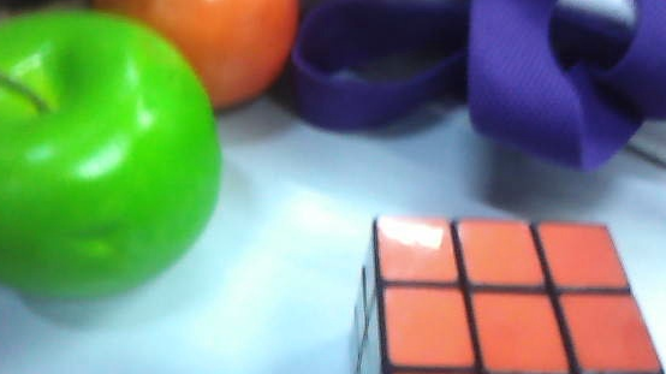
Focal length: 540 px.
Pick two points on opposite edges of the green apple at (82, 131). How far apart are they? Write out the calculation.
Real span: about 8.2 cm
Edge pixels: (82, 10), (82, 297)
Span in pixels = 297 - 10 = 287 px
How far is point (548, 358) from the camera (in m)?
0.107
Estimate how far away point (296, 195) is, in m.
0.207
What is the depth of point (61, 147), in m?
0.137
